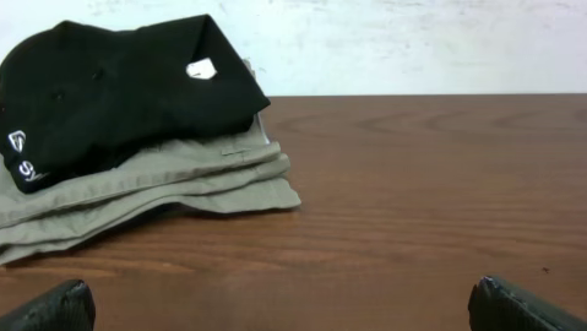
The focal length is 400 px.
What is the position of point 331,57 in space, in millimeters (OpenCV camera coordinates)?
(56, -161, 588)

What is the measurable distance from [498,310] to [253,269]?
0.251 meters

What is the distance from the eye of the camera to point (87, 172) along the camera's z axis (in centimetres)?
31.5

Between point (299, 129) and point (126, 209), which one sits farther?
point (299, 129)

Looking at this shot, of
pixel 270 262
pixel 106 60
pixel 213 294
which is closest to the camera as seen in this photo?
pixel 213 294

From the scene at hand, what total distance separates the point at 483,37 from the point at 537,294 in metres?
0.416

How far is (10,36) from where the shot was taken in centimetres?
53.2

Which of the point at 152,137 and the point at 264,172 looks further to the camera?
the point at 264,172

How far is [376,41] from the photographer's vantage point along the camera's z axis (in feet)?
1.905

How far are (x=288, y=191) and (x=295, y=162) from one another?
82 mm

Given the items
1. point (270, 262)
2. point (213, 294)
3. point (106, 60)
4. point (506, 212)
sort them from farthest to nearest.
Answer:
point (506, 212) > point (106, 60) > point (270, 262) > point (213, 294)

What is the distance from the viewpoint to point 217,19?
1.788 ft

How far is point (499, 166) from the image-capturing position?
1.526ft

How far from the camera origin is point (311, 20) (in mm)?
557

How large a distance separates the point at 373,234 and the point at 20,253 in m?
0.287

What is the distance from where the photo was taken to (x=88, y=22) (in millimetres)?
532

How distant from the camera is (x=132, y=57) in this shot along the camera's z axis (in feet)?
1.200

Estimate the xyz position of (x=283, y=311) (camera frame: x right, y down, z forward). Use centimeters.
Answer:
(-0.7, 10.5, 28.8)

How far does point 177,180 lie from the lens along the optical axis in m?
0.335

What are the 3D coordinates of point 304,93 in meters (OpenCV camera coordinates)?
(0.016, -0.111, 0.616)

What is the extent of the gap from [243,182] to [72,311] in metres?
0.278

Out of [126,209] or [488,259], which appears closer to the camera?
[126,209]

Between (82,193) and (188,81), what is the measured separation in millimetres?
139
